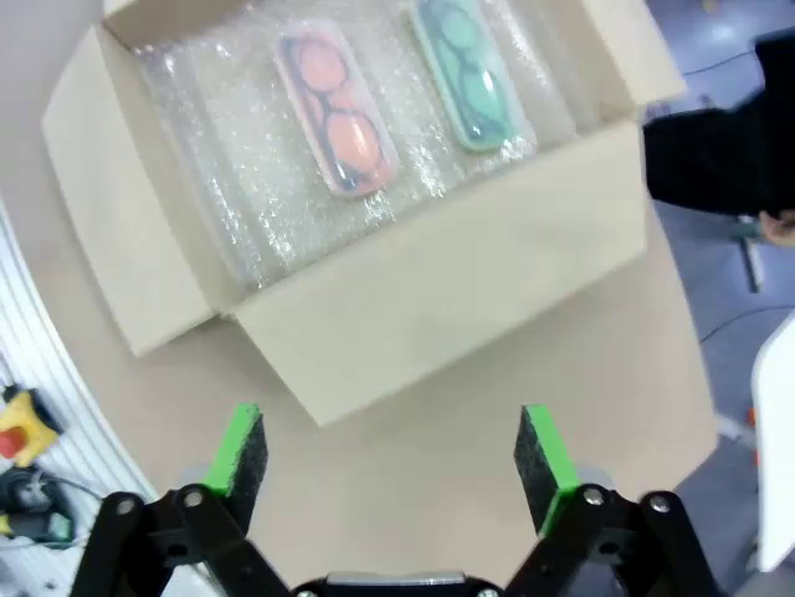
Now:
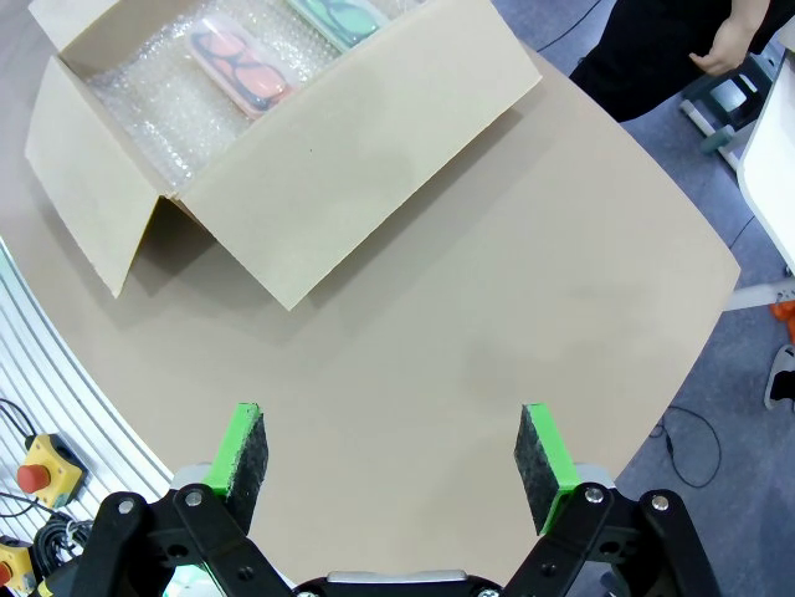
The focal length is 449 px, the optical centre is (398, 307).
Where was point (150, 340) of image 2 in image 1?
[165, 388]
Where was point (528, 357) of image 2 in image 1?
[513, 494]
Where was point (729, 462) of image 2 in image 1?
hidden
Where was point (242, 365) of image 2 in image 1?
hidden
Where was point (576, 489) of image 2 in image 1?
on the gripper
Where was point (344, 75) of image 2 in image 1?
[461, 218]
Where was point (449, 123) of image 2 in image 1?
[541, 288]
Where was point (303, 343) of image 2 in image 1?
[321, 439]
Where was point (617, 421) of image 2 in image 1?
hidden
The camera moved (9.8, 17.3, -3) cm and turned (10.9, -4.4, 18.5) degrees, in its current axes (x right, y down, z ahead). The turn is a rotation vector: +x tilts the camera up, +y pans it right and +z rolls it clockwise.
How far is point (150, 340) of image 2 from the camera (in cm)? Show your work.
In image 1: (165, 388)
Lens distortion: too large to triangulate
Estimated depth: about 39.1 cm
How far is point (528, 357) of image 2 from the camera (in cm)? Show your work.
In image 1: (513, 494)
Lens distortion: too large to triangulate
Estimated depth: about 41.5 cm
